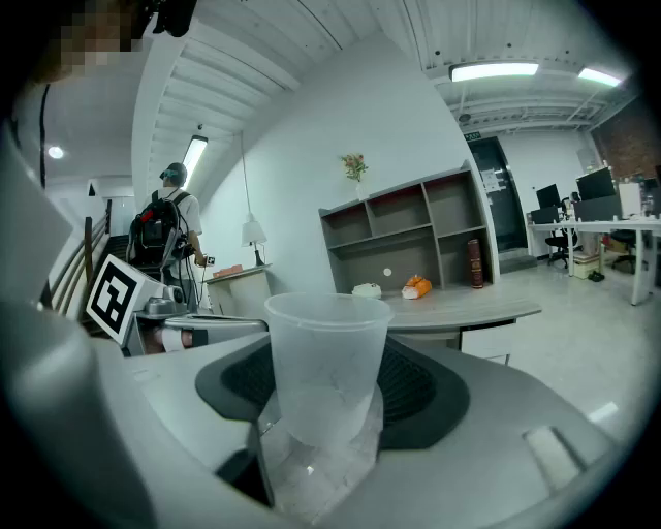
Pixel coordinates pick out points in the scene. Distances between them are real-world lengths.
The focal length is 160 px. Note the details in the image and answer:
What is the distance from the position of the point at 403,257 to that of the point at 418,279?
179 millimetres

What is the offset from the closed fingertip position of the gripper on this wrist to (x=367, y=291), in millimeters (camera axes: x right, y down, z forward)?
(193, 105, 687)

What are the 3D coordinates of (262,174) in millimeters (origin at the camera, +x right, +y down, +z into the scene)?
(-682, -870, 1360)

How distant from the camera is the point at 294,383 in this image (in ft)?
0.20

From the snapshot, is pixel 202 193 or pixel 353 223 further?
pixel 202 193

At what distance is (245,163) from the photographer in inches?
58.86

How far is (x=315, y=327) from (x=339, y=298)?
48 millimetres

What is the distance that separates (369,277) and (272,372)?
959 mm

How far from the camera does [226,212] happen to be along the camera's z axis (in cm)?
181.3

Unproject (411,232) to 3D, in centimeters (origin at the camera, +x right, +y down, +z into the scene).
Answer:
(45.2, -16.1, 81.7)

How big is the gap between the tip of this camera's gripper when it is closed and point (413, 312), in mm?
585

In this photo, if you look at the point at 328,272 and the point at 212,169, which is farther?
the point at 212,169

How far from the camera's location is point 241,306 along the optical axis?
3.199 feet

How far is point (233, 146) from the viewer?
1.58 m

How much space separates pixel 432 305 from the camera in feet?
1.87

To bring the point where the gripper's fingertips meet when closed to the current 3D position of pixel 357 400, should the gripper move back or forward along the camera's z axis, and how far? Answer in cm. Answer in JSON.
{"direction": "back", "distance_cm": 4.1}

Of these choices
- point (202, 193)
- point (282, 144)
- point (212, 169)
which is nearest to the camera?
point (282, 144)

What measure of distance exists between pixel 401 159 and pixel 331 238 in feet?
2.12

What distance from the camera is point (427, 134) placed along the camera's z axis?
65.8 cm

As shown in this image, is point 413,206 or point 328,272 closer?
point 413,206

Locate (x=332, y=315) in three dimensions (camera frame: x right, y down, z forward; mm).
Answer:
(0, 37, 102)

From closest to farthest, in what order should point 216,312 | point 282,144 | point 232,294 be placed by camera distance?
point 232,294 → point 282,144 → point 216,312

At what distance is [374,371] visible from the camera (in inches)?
2.66

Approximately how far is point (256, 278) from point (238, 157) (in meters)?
1.61

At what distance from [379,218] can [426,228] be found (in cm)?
27.5

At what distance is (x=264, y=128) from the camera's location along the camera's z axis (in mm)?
1273

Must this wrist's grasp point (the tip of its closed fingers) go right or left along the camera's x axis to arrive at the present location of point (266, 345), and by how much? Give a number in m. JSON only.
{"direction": "left", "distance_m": 0.025}
